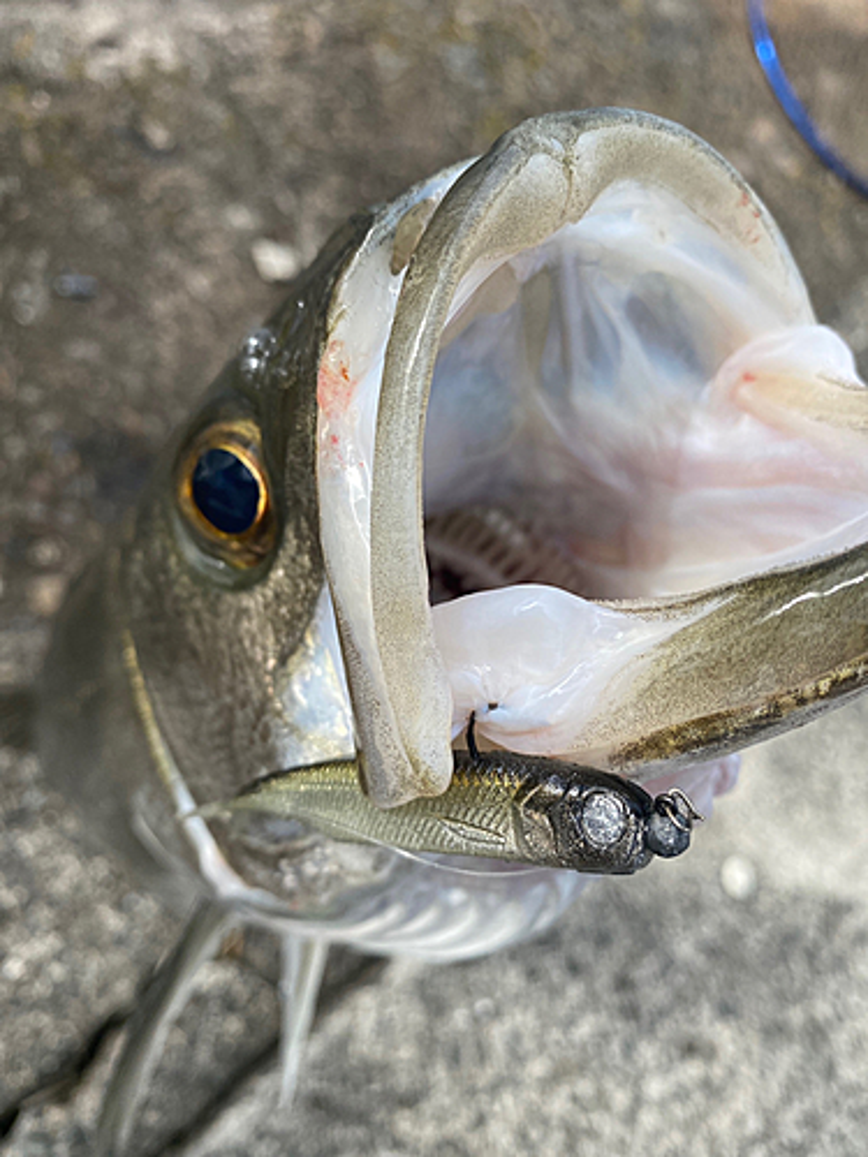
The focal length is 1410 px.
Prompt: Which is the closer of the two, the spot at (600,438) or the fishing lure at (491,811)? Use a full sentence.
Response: Of the spot at (600,438) and the fishing lure at (491,811), nearest the camera position is the fishing lure at (491,811).

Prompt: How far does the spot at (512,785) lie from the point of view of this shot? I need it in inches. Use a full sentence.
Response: The spot at (512,785) lies at roughly 8.9 inches from the camera.

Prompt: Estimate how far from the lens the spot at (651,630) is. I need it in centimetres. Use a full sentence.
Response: Seen from the camera, the spot at (651,630) lies at a depth of 23.2 centimetres.

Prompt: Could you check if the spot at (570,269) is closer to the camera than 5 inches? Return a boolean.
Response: false

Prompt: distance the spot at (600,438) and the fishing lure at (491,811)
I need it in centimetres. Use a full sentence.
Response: In the real scene, the spot at (600,438) and the fishing lure at (491,811) are separated by 10.0 centimetres, point to point.

